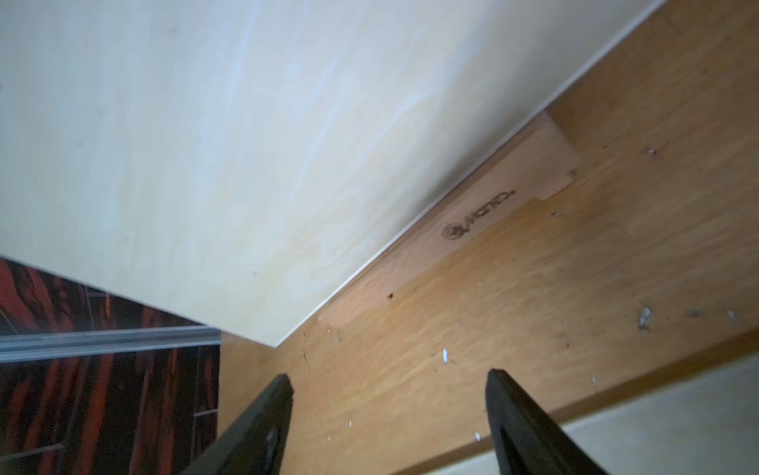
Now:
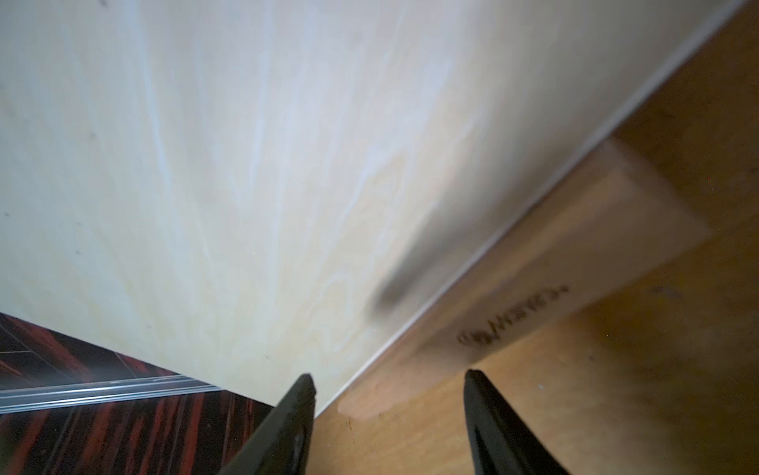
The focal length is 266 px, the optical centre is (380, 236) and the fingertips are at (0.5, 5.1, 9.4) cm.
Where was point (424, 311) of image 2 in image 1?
[415, 222]
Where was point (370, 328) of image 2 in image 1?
[366, 239]
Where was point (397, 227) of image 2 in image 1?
[413, 152]
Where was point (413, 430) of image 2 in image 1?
[374, 341]
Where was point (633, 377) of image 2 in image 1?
[536, 265]
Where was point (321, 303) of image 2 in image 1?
[333, 219]
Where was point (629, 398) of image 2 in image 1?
[532, 277]
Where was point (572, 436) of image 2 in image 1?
[496, 309]
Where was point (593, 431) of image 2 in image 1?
[508, 302]
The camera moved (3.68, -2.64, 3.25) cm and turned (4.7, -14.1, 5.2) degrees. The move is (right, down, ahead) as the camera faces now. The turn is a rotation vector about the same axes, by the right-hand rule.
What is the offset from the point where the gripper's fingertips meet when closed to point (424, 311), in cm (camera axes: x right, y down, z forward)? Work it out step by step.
Same point in image 1: (415, 222)
Lens distortion: small, but non-square pixels can throw off triangulation
Depth by eye ≈ 11.0 cm
Right of the camera ≈ 1.8 cm
Down from the camera ≈ 2.9 cm
Offset = (right, down, depth) − fingertips = (1.8, 2.9, 11.0) − (0.5, 5.1, 9.4) = (1.3, -2.2, 1.6) cm
Between the fingers? no
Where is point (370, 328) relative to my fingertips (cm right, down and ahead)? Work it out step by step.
Same point in image 1: (366, 239)
Lens distortion: small, but non-square pixels can throw off triangulation
Depth by eye ≈ 13.1 cm
Right of the camera ≈ -0.5 cm
Down from the camera ≈ 4.2 cm
Offset = (right, down, depth) − fingertips = (-0.5, 4.2, 13.1) − (0.5, 5.1, 9.4) = (-1.0, -0.9, 3.7) cm
Between the fingers? no
